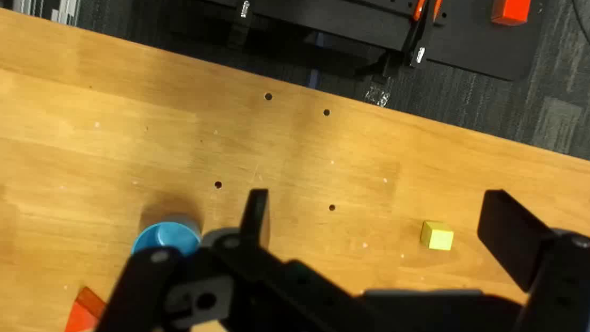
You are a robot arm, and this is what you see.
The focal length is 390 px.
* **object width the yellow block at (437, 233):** 5 cm.
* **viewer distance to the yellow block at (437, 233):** 57 cm.
